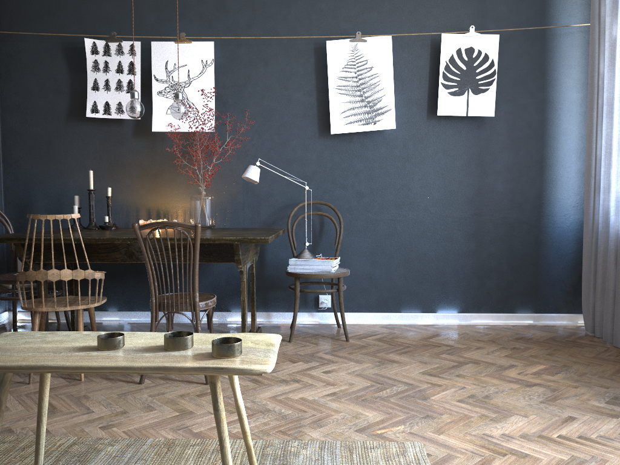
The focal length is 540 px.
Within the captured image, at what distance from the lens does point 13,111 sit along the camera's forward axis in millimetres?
4040

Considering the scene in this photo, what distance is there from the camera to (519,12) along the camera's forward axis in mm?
3857

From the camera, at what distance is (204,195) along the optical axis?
3725mm

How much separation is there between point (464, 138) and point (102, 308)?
9.88 feet

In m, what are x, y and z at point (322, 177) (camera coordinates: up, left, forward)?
(0.48, -0.09, 3.99)

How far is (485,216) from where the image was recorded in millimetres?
3965

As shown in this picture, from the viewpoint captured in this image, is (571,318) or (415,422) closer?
(415,422)

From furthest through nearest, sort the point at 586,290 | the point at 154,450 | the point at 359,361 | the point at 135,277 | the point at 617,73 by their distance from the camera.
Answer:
the point at 135,277 > the point at 586,290 > the point at 617,73 > the point at 359,361 > the point at 154,450

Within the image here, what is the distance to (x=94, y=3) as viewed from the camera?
396 centimetres

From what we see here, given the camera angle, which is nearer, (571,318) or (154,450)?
(154,450)

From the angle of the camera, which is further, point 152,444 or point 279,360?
point 279,360

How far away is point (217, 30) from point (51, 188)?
1.72 m

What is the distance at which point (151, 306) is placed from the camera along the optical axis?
106 inches

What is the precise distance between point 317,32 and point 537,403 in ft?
9.43

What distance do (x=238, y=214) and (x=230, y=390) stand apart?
5.62 ft

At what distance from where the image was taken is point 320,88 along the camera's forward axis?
3945mm

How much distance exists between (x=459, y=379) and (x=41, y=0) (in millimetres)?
3909

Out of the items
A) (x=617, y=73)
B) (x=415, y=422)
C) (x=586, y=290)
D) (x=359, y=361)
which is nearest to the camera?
(x=415, y=422)

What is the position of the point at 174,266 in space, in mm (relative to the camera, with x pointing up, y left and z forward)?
(-195, 1027, 4075)

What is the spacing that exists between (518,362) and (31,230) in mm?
3557

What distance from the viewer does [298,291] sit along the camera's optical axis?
349cm

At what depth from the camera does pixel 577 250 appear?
3.96 meters

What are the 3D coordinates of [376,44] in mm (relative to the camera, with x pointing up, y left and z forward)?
(1397, -475, 3815)
